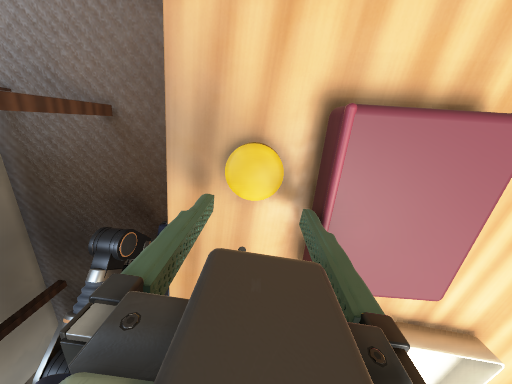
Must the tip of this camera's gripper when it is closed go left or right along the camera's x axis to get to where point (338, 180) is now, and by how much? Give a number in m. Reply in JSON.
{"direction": "right", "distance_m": 0.064}

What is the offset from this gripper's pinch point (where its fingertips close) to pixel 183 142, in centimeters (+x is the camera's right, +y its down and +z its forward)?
(-7.2, -6.5, 1.0)

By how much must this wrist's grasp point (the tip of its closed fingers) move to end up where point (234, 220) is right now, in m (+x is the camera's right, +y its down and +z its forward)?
(-0.026, 0.016, 0.038)

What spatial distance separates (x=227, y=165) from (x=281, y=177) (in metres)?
0.052

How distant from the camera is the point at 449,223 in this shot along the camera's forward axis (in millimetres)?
153

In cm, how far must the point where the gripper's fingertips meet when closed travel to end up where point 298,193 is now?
5.2

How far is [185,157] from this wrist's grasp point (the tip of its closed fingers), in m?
0.090

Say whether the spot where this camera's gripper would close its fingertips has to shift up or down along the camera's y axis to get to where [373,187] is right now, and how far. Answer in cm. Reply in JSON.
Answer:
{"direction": "up", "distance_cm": 2.0}

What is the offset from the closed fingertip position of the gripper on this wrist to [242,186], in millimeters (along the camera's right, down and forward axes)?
(-14, -22, 7)

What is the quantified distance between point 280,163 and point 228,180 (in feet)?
0.170

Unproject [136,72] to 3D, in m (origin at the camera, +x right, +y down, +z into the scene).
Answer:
(-0.531, -0.531, 0.808)

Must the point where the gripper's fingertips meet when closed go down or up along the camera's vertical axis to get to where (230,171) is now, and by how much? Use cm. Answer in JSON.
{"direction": "up", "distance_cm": 3.6}

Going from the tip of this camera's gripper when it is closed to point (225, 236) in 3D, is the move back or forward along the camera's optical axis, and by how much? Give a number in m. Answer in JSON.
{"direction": "forward", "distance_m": 0.046}

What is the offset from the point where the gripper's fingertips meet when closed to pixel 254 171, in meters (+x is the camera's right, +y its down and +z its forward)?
(-0.003, -0.035, 0.001)

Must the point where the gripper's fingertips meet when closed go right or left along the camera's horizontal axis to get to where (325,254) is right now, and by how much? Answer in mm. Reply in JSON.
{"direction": "right", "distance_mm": 39}

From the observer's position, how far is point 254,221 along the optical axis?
20.6 centimetres

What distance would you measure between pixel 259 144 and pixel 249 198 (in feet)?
0.173

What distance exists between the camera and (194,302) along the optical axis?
0.110 ft

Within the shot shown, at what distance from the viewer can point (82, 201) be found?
1.045 metres

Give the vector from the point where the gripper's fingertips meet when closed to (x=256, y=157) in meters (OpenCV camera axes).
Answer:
(-0.001, -0.048, -0.003)
